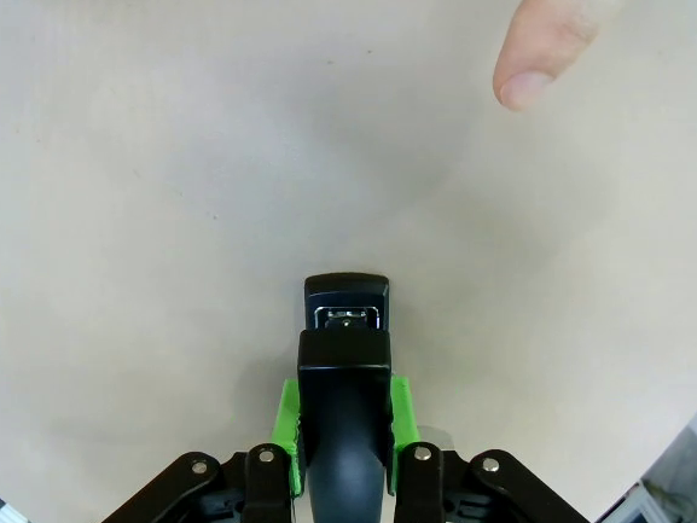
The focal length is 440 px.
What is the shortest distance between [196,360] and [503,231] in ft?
0.46

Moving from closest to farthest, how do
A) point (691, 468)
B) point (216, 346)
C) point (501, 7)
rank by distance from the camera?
point (501, 7), point (216, 346), point (691, 468)

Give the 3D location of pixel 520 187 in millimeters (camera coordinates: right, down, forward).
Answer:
(67, -29, 160)

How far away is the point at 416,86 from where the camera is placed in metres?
0.15

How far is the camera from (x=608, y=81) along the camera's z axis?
14.7 cm

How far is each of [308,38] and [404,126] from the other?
0.05 metres

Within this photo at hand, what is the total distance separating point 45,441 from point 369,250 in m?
0.22

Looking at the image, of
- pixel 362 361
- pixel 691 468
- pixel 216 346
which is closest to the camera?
pixel 362 361

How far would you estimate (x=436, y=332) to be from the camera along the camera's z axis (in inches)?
6.93

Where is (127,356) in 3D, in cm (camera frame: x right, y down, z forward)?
(-10.2, 4.4, 18.2)

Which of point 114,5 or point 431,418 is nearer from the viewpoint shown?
point 114,5

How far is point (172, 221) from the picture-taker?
166 millimetres

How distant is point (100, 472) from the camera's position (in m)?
0.20

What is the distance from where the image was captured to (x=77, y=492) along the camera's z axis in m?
0.21

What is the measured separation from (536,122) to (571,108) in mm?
17

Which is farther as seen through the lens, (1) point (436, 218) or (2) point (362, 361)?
(1) point (436, 218)

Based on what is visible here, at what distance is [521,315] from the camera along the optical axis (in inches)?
6.84

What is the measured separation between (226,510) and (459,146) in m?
0.14

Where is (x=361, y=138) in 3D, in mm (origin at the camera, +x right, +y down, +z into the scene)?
(5, -45, 157)

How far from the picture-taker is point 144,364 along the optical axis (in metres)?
0.18

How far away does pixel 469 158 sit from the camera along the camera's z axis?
15.8 centimetres

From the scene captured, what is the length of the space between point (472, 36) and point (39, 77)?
185 millimetres

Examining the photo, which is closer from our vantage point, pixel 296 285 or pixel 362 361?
pixel 362 361
